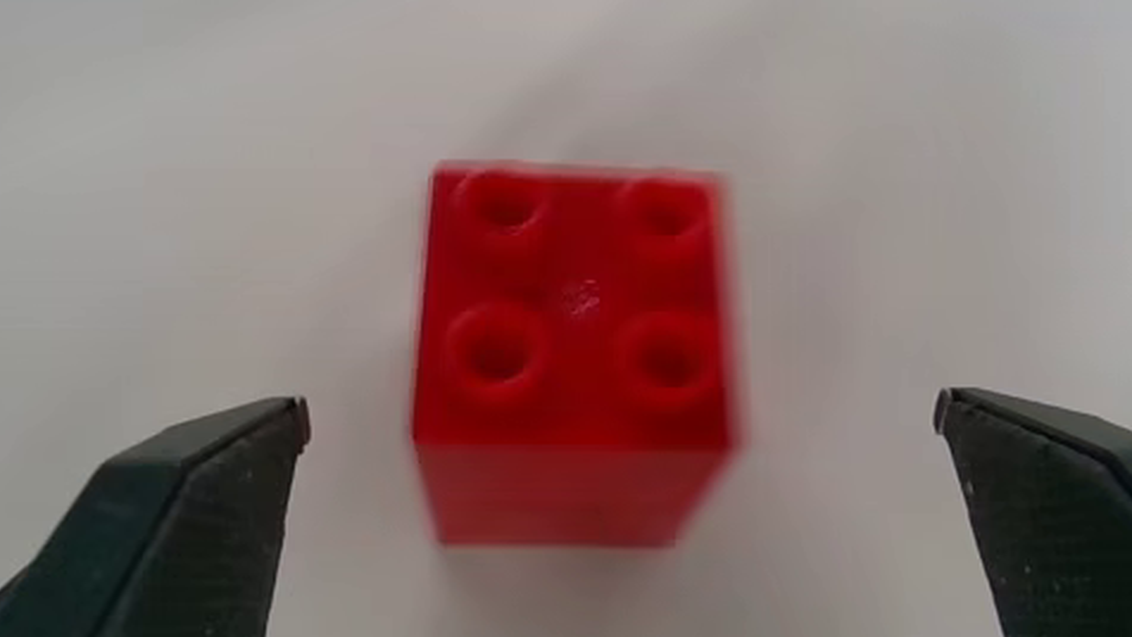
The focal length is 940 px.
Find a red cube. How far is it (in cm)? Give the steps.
Location: (576, 402)
Opposite edges: (418, 353), (730, 360)
Size in pixels = √((730 - 418)² + (360 - 353)²) = 312 px
Actual size ≈ 3.3 cm
Depth = focal length · actual size / size in pixels = 940 · 3.3 / 312 = 9.9 cm
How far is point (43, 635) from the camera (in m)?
0.059
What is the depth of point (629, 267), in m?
0.107
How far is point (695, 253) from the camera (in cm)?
10.8
